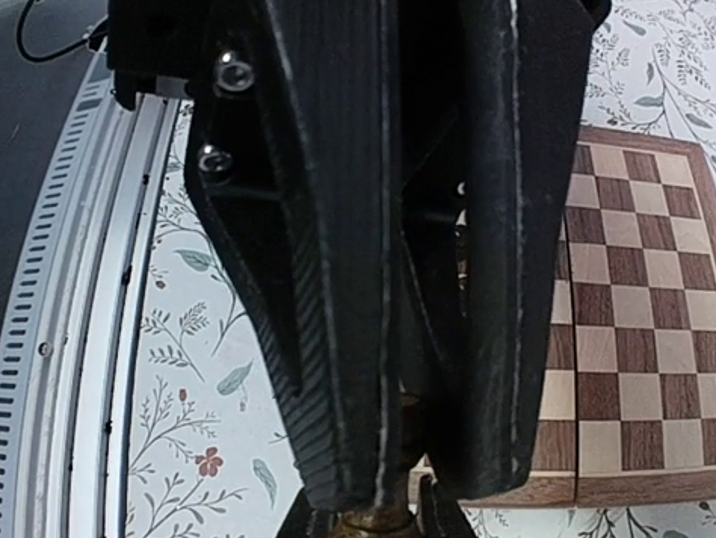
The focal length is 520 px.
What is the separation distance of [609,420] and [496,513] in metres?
0.09

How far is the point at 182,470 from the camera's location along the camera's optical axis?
299 millimetres

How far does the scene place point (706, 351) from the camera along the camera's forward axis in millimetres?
286

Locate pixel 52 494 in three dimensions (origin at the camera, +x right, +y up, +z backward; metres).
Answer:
(-0.209, -0.157, -0.289)

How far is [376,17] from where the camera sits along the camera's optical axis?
60mm

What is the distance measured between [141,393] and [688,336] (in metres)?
0.37

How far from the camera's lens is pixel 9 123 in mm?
466

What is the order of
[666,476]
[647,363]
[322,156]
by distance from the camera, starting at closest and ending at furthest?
1. [322,156]
2. [666,476]
3. [647,363]

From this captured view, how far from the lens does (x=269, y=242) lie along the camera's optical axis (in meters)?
0.08

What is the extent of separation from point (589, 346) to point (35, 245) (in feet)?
1.43

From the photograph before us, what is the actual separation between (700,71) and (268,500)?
579 millimetres

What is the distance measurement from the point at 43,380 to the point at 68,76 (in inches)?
13.97

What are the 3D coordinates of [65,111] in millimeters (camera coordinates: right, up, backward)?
(-309, 162, -465)

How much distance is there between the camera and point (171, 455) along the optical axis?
303mm

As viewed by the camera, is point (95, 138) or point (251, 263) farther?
point (95, 138)

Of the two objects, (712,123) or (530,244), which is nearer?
(530,244)

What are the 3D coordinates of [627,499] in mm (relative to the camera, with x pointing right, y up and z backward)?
(154, -135, -249)

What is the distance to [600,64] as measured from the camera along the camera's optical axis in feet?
1.49

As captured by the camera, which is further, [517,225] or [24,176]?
[24,176]

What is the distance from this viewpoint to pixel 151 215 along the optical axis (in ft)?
1.29

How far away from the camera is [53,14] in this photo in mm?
571

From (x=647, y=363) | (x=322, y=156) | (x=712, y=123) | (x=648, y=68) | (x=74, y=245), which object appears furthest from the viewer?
(x=648, y=68)

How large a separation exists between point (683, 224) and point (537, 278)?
1.150ft
